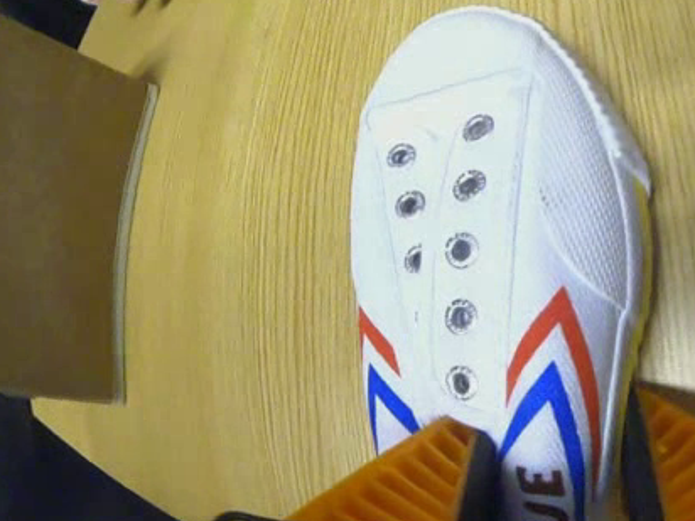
the surface at (x=608, y=37) depth estimate ... 6.7 in.
the surface at (x=279, y=504) to the surface at (x=267, y=152) straight line ... 8.1 in.
the surface at (x=279, y=504) z-depth ... 10.1 in.
the surface at (x=323, y=386) range from camera ... 9.4 in.
the surface at (x=215, y=262) range from camera ... 12.1 in.
the surface at (x=267, y=152) observed depth ... 11.5 in.
